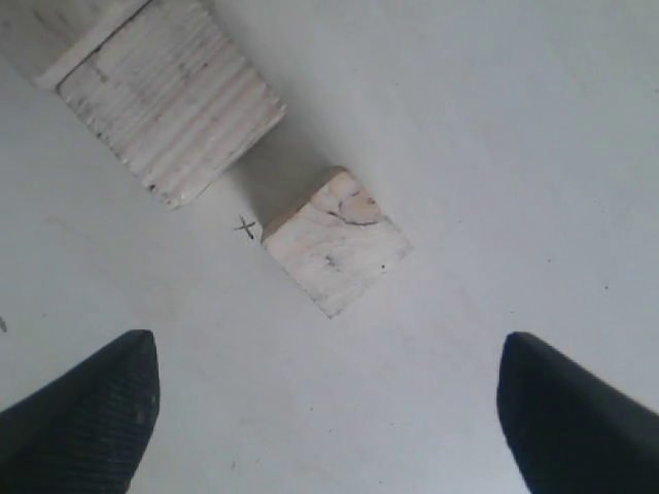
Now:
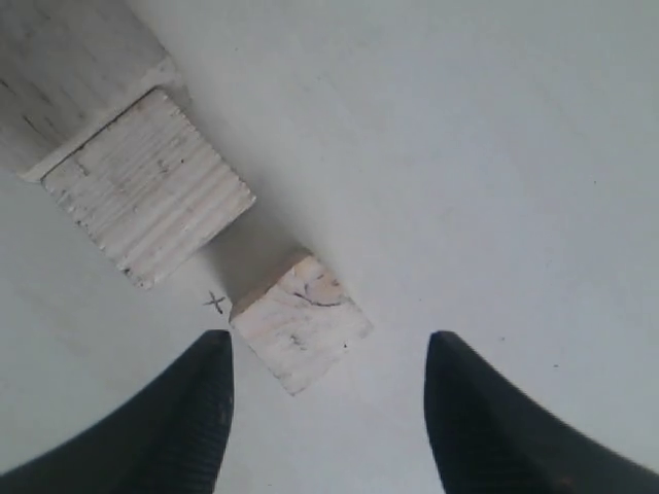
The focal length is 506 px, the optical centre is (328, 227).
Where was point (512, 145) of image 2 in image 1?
[568, 50]
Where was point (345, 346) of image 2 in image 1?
[383, 267]
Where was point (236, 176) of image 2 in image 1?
[263, 82]
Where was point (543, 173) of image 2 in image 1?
[602, 82]
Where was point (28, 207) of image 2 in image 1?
[49, 125]
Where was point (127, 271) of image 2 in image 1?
[152, 187]
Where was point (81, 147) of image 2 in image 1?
[98, 49]
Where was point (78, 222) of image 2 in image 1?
[99, 135]
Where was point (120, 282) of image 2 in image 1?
[148, 204]
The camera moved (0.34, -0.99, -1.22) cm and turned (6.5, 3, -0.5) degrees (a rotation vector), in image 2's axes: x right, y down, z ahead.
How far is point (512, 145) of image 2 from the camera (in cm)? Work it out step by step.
Same point in image 1: (568, 50)
Lens distortion: small
Corrected for the turn = (568, 50) rotated by (-6.5, -3, 0.5) degrees = (531, 117)
Disparity in y = 117 − 145 = -28 px
Pixels from centre = 117 − 227 = -110 px
Depth = (focal length × move down − pixels from centre × move ahead) / disparity = (506 × (-0.99) − (-110) × (-1.22)) / (-28) = (-500.94 − 134.2) / (-28) = -635.14 / (-28) = 22.7 cm
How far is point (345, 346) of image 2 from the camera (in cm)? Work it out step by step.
Same point in image 1: (383, 267)
Lens distortion: small
Corrected for the turn = (383, 267) rotated by (-6.5, -3, 0.5) degrees = (356, 326)
Disparity in y = 326 − 346 = -20 px
Pixels from centre = 326 − 227 = 99 px
Depth = (focal length × move down − pixels from centre × move ahead) / disparity = (506 × (-0.99) − 99 × (-1.22)) / (-20) = (-500.94 − (-120.78)) / (-20) = -380.16 / (-20) = 19.0 cm
